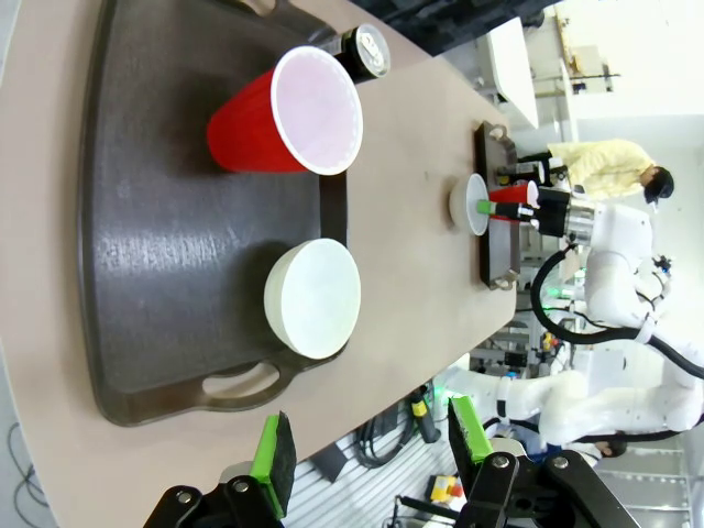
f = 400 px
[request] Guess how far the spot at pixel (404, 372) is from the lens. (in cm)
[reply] 63.5 centimeters
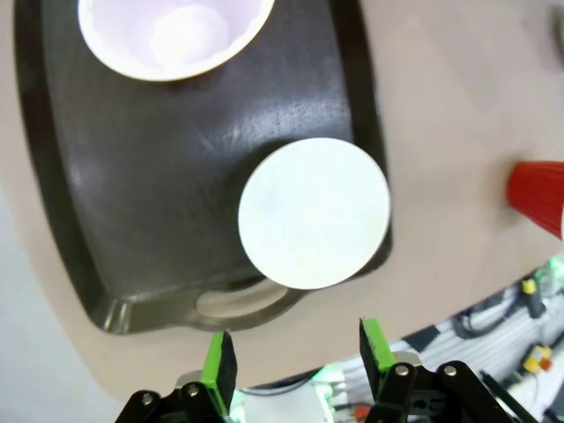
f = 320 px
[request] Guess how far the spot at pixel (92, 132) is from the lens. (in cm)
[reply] 21.9 centimeters
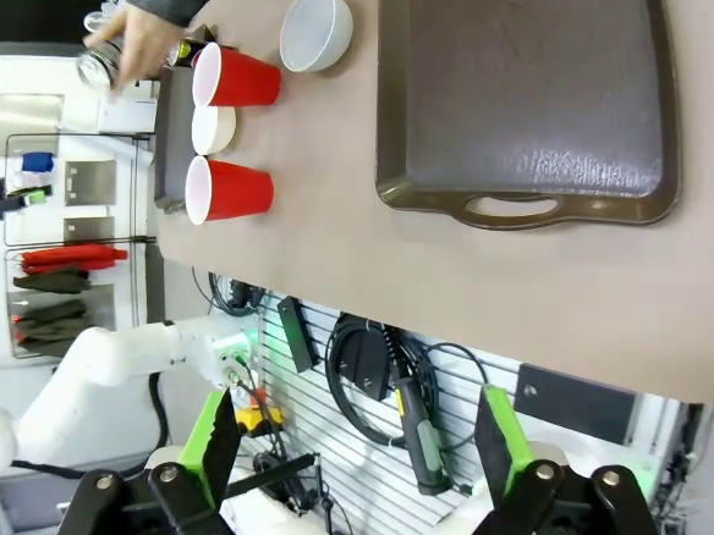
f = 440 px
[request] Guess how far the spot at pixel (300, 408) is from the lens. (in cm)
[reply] 89.4 centimeters
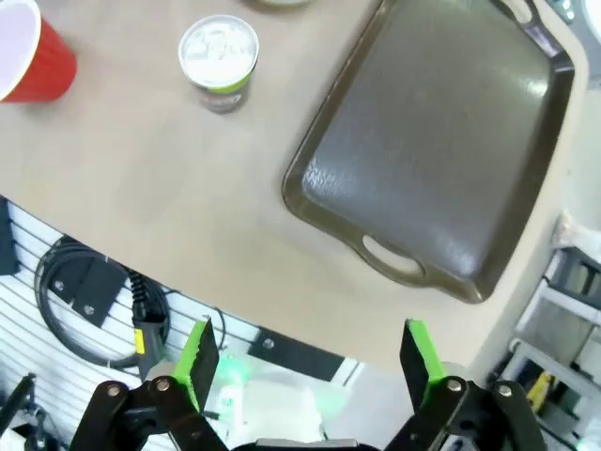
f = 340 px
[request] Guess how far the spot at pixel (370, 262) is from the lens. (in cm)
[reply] 32.7 centimeters
